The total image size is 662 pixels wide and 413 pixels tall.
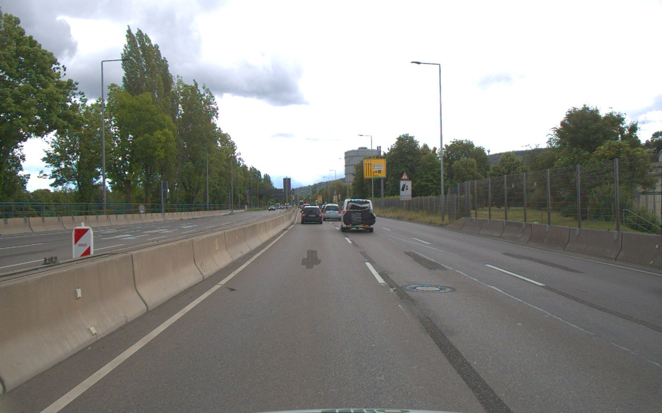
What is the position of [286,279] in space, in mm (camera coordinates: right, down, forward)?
(-1050, 1529, 11708)

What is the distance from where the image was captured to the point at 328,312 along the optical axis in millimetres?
8179

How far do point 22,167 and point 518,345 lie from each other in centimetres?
3902

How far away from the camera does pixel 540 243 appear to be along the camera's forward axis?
2222 cm

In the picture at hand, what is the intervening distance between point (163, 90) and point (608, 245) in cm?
5519

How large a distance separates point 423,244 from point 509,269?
8.81 metres

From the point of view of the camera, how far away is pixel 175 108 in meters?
70.6

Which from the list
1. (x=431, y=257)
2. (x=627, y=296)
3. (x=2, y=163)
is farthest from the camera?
(x=2, y=163)

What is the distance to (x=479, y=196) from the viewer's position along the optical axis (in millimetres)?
31112

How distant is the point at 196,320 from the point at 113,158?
155 feet

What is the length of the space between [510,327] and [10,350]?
5.64m

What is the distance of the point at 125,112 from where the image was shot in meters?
54.7

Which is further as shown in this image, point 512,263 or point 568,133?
point 568,133

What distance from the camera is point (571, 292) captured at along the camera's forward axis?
1022 centimetres

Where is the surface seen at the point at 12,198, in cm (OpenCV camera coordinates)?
(-2110, -28, 3632)

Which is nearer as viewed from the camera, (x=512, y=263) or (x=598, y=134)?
(x=512, y=263)

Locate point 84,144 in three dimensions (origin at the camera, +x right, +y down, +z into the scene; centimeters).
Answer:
(-2091, -467, 4620)

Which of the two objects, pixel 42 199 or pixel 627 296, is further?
pixel 42 199

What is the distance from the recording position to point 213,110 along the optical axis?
77120 mm

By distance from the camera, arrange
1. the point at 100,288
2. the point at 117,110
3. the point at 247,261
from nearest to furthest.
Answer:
the point at 100,288 → the point at 247,261 → the point at 117,110

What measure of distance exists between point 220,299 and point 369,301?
8.10ft

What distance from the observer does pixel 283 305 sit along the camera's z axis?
337 inches

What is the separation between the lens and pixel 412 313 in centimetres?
802
